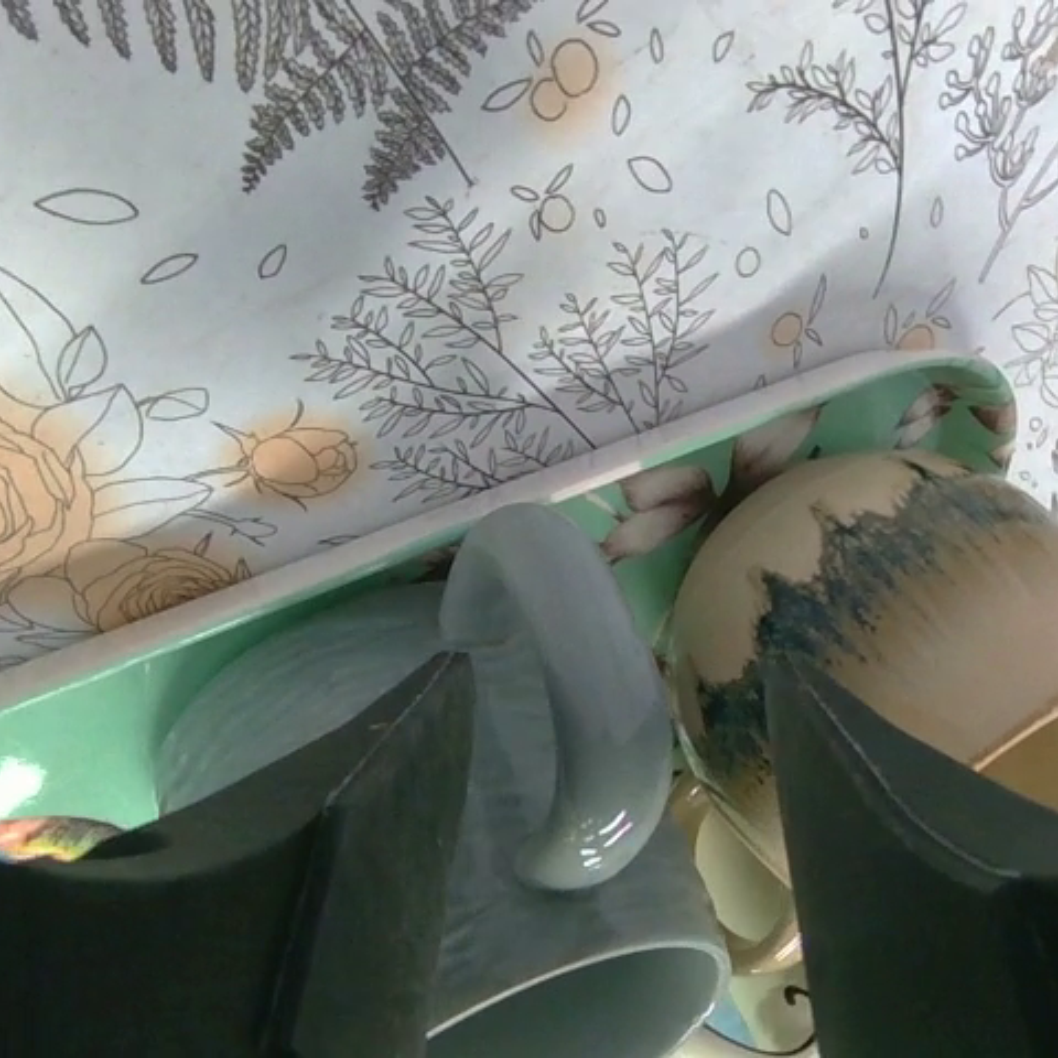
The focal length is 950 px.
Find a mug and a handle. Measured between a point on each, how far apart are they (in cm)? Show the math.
Mug: at (578, 937), depth ≈ 14.4 cm
Handle: at (527, 583), depth ≈ 14.4 cm
Offset across the image ≈ 5.5 cm
Depth offset = 14.4 - 14.4 = 0.0 cm
Total distance = √(offset across the image² + depth offset²) = √(5.5² + 0.0²) = 5.5 cm
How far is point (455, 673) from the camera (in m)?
0.130
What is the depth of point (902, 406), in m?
0.233
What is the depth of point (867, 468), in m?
0.200
